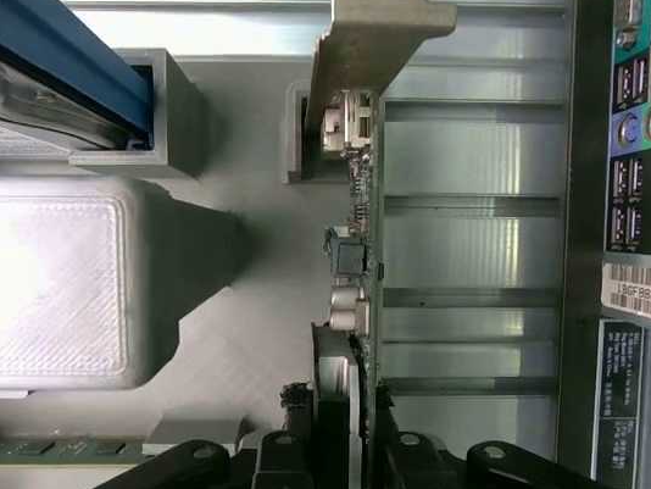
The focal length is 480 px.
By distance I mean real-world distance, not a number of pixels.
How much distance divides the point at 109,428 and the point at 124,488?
0.434 feet

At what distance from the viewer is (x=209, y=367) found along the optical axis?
20.1 cm

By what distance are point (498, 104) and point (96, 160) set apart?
15.9 cm

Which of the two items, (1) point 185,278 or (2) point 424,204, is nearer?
(1) point 185,278

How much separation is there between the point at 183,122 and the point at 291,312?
3.42 inches

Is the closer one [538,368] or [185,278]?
[185,278]

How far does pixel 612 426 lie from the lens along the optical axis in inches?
7.78

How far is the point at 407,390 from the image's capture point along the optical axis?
21.1 centimetres

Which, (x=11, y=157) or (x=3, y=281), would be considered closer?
(x=3, y=281)

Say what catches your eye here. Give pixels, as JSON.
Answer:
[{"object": "gpu", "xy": [366, 240]}]

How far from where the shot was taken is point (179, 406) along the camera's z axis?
0.201 m

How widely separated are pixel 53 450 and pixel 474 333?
181mm

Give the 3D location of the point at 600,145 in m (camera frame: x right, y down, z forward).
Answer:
(0.108, -0.039, 0.192)

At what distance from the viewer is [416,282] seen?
209 millimetres

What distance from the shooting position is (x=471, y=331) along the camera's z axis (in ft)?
0.689

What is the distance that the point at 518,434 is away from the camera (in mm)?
212

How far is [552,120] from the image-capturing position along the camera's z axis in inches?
8.13

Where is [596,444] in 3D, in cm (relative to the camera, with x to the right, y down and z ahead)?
(11.3, 8.3, 19.8)
